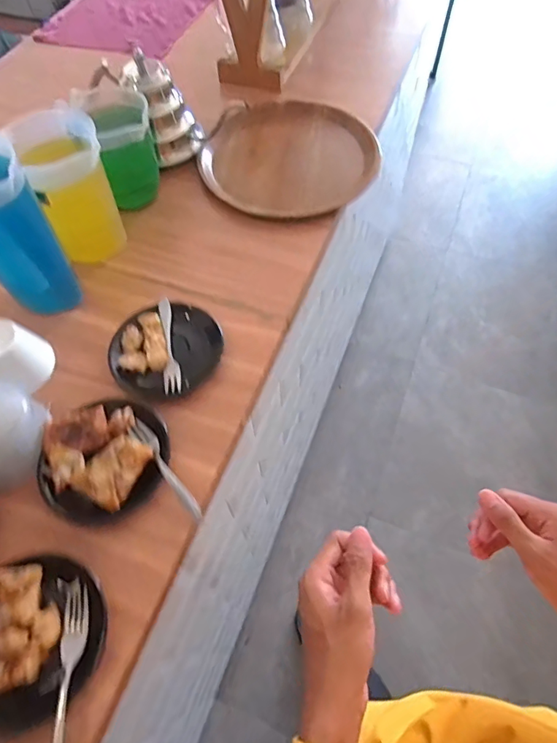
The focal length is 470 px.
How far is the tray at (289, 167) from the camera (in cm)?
78.4
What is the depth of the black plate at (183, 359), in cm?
59.1
